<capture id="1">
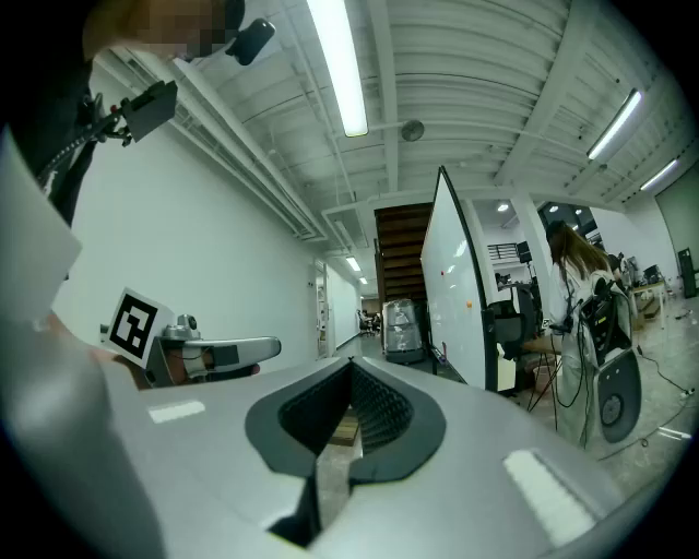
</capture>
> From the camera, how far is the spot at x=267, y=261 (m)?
1.91
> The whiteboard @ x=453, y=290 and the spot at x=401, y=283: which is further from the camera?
spot at x=401, y=283
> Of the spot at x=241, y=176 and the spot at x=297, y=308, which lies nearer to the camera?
spot at x=241, y=176
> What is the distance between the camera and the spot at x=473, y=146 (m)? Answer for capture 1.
1.34
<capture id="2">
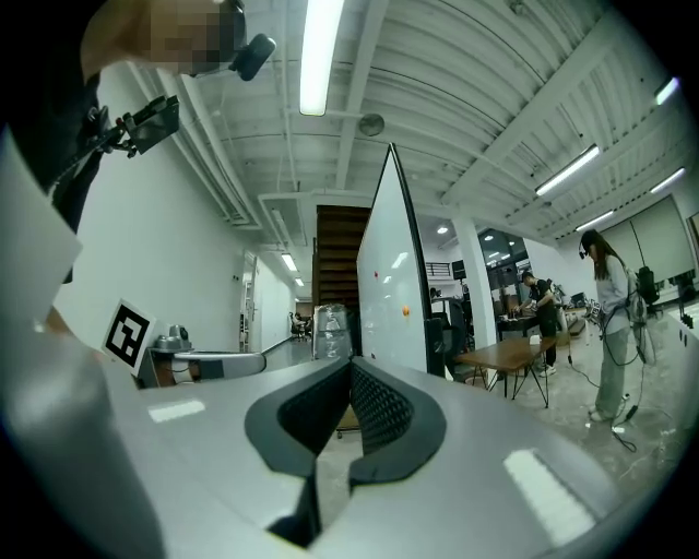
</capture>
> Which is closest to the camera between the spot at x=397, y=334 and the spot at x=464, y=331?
spot at x=397, y=334
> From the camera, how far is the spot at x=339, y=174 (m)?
1.68
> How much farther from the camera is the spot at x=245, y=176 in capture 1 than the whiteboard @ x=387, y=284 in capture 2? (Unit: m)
0.77
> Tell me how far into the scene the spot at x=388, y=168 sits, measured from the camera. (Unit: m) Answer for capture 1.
1.64
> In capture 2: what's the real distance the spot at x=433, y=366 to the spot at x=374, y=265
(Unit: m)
0.62
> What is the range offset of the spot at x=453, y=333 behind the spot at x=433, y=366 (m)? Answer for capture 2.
1.10
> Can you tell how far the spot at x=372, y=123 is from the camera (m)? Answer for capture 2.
0.97
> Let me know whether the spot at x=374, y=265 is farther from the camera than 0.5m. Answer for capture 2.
yes
